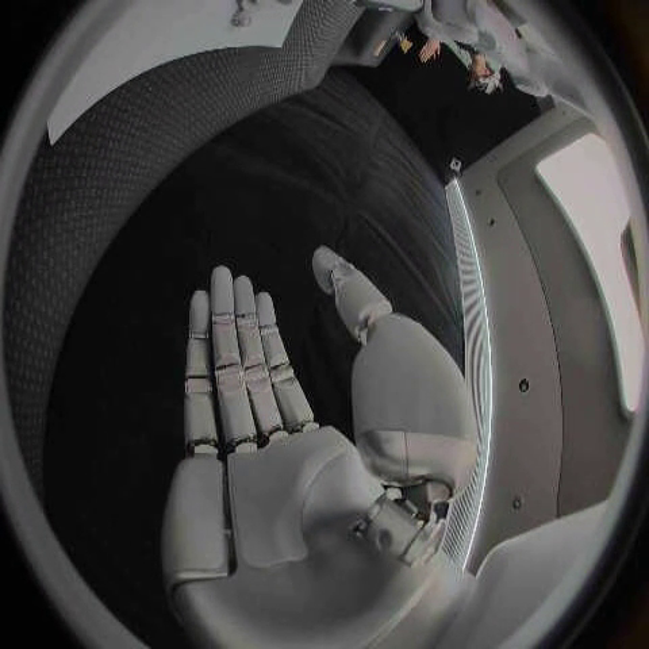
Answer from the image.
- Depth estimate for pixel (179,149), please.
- ~7.0 inches
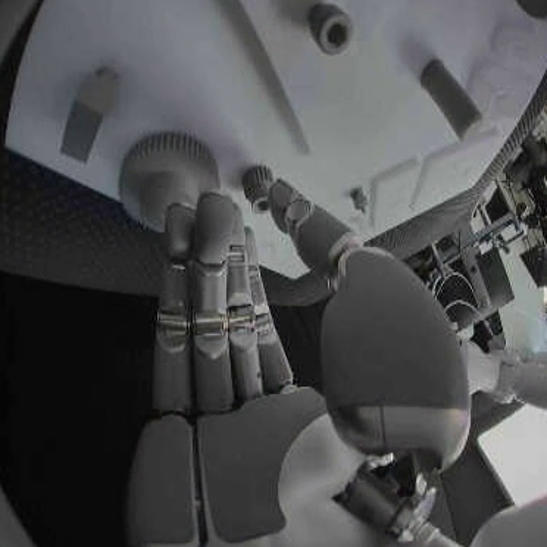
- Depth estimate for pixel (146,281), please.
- ~8.5 inches
